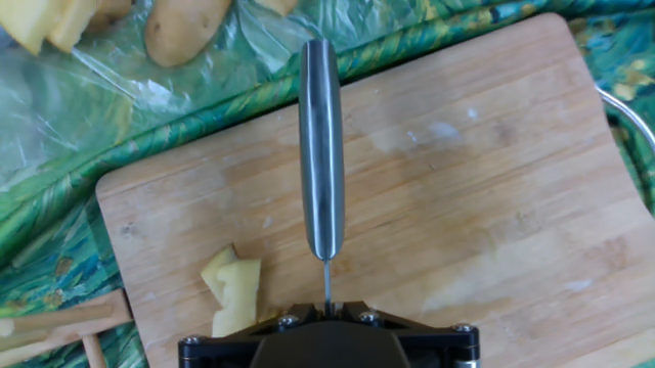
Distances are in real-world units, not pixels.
**What distance separates pixel 143,163 from pixel 420,117?**
18 centimeters

**Distance between pixel 443,110 and pixel 129,70 please**
22 centimeters

**How far is pixel 454,122 from me, looking through this camera?**
30 centimeters

**Checking: how far is pixel 255,216 from my camera right now?**
29 centimeters

**What's the distance from my viewpoint to pixel 129,70?**
33 centimeters

**distance from camera to pixel 420,117?**
30 centimeters

**what is distance of pixel 143,163 to the camera**
29 centimeters

**What's the depth to pixel 443,110?**
30 centimeters

